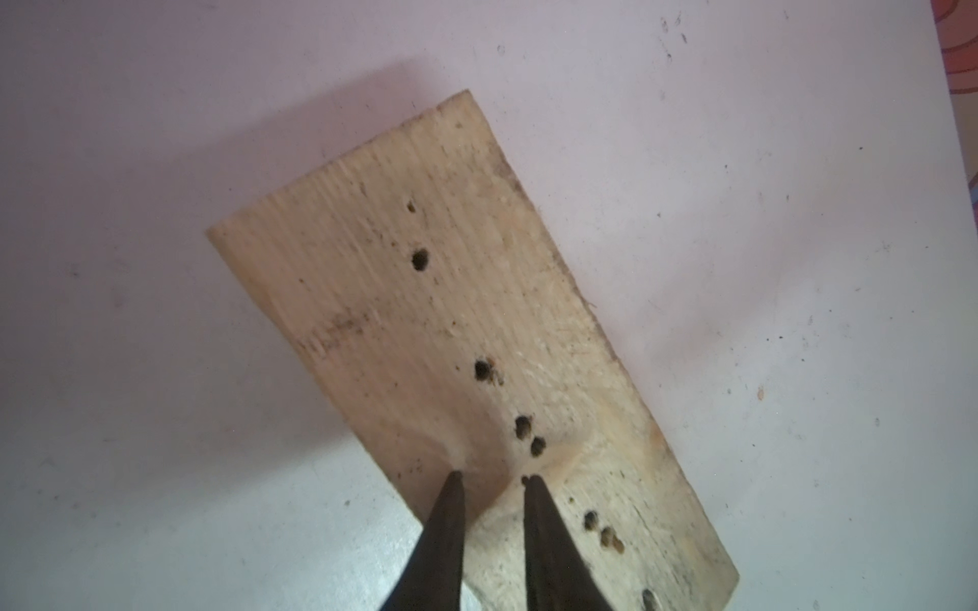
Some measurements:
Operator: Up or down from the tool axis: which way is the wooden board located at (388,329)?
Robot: Shift up.
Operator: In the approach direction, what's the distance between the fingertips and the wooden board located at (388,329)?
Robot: It's 2.0 centimetres.
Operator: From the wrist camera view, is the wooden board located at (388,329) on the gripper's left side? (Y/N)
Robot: Y
